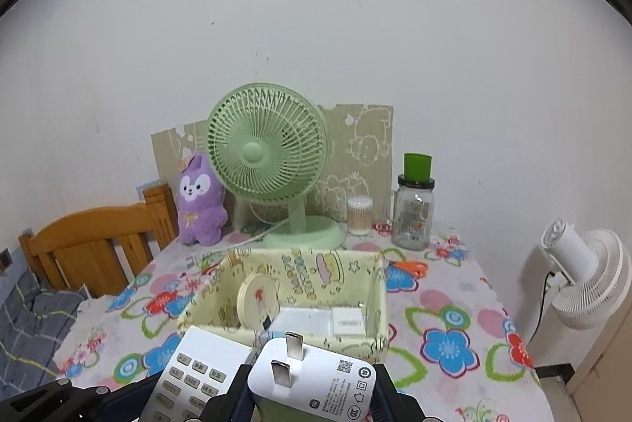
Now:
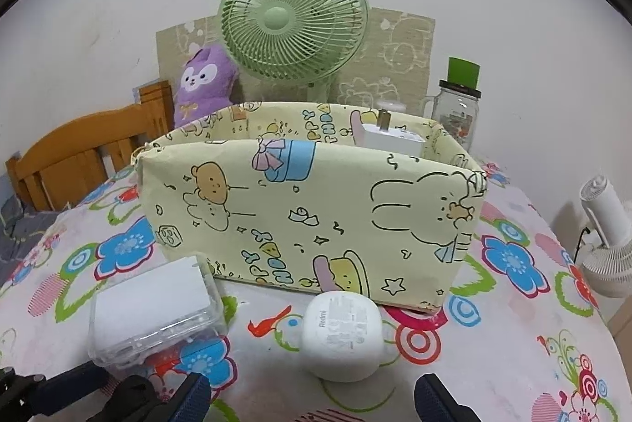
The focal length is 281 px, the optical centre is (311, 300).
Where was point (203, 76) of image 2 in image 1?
[198, 186]
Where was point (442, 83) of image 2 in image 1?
[399, 179]
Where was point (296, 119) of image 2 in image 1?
[277, 262]
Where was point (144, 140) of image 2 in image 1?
[153, 241]
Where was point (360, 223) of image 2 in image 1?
hidden
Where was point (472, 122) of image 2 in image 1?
[430, 208]
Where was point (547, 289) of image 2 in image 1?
[476, 366]
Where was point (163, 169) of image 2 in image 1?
hidden
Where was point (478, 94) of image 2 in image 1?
[432, 185]
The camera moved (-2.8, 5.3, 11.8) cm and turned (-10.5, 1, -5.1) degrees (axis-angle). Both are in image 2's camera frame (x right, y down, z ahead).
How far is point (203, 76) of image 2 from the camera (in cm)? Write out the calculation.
Same point in image 1: (198, 186)
Lens distortion: too large to triangulate
Estimated depth ≈ 37.7 cm
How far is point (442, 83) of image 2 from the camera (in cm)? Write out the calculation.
Same point in image 1: (399, 179)
Lens distortion: too large to triangulate
Estimated depth ≈ 31.0 cm
